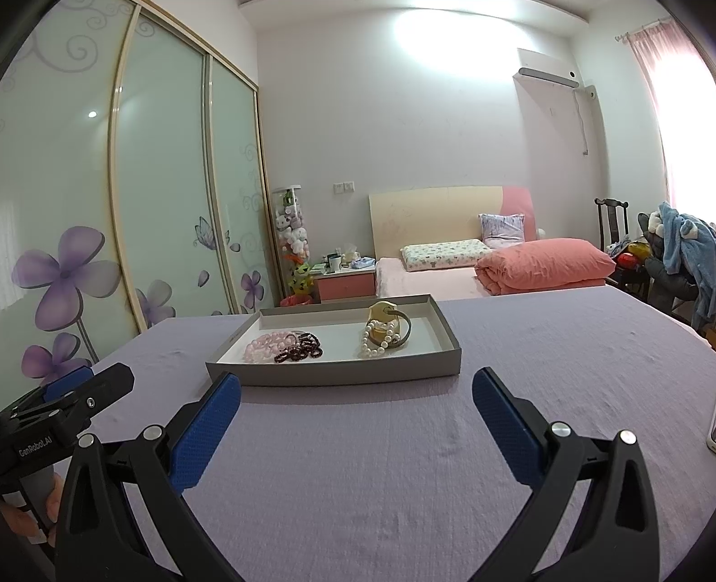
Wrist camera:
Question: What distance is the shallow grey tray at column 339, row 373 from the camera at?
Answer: about 0.31 metres

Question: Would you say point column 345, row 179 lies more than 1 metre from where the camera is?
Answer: yes

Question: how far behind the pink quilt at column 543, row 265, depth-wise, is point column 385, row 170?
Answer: about 1.11 metres

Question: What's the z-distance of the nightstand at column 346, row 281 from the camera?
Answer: about 2.11 metres

